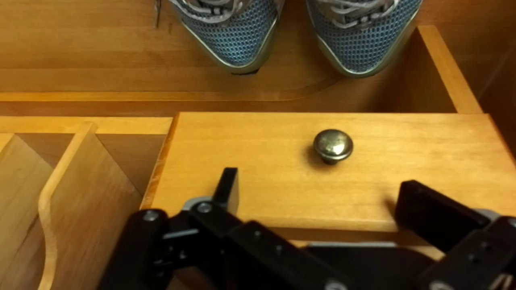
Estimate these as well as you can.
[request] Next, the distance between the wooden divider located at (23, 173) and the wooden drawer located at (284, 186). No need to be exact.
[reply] 22 cm.
